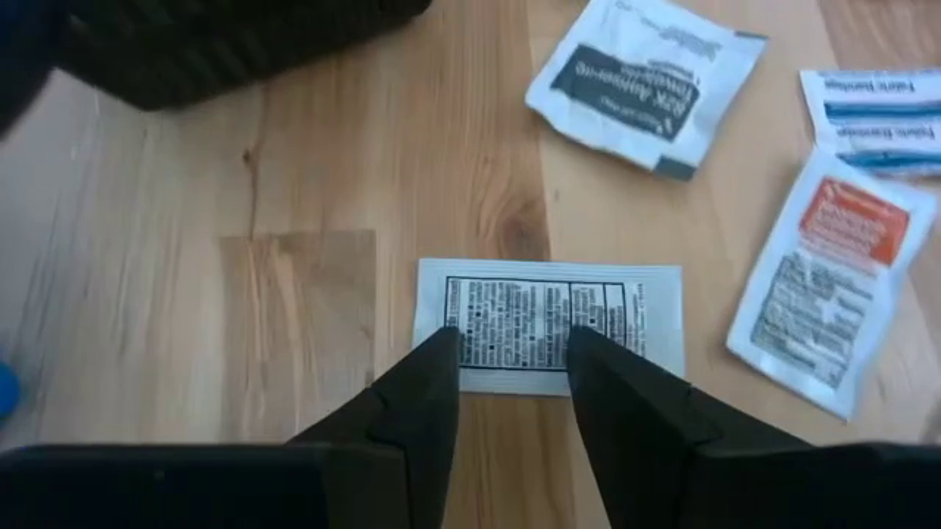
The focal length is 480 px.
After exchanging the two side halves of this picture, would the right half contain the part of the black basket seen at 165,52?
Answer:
yes
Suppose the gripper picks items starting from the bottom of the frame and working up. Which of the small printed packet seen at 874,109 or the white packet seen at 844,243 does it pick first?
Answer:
the white packet
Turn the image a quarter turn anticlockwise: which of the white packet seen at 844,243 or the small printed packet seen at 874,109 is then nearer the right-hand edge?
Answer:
the white packet
